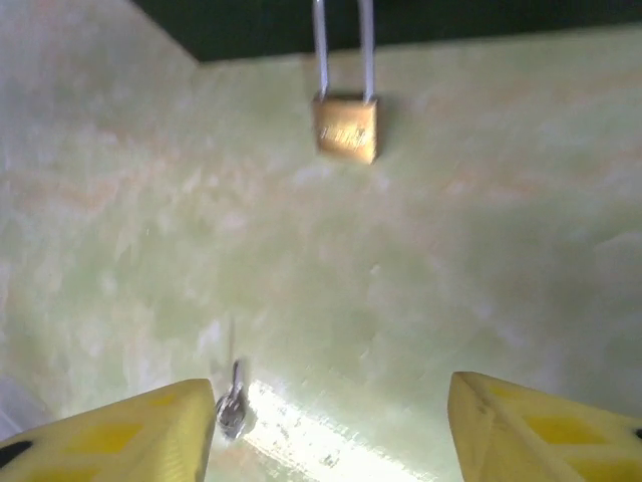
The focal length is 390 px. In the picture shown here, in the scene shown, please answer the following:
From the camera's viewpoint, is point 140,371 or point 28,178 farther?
point 28,178

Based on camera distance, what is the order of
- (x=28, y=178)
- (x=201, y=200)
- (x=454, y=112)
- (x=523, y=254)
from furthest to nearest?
1. (x=28, y=178)
2. (x=201, y=200)
3. (x=454, y=112)
4. (x=523, y=254)

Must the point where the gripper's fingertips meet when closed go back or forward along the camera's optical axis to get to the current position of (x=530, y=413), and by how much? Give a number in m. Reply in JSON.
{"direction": "back", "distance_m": 0.022}

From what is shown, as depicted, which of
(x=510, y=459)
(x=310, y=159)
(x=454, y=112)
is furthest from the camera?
(x=310, y=159)

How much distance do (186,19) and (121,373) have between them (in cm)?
18.7

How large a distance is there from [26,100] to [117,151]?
0.12 m

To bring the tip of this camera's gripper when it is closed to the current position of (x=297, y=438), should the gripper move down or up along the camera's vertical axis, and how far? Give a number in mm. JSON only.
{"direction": "down", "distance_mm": 48}

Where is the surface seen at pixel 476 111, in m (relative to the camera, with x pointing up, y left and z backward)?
(0.055, -0.065, -0.166)

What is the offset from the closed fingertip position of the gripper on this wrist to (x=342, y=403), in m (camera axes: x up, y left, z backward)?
(-0.031, -0.006, -0.070)

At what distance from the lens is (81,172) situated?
0.26 m

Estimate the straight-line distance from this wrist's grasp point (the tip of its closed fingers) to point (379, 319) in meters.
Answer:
0.07

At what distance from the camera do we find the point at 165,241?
0.22m

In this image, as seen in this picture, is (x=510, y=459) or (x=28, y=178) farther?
(x=28, y=178)

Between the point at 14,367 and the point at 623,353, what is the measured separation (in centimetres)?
32.1

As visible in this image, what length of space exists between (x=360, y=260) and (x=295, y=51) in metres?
0.12

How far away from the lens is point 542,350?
5.50 inches

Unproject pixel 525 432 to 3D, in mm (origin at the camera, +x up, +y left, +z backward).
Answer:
(-32, -33, -64)

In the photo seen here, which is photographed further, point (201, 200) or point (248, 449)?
point (201, 200)

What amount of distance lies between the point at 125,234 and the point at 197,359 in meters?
0.09

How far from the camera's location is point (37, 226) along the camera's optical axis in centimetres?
26.3

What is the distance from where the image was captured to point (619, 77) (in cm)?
14.7

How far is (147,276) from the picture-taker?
21.7 centimetres

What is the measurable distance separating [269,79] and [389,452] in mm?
189

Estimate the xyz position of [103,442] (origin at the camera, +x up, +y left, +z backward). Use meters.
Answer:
(-0.037, 0.041, -0.072)

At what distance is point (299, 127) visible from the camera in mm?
198

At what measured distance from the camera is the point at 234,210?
0.20m

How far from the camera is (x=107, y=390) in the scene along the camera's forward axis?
0.21m
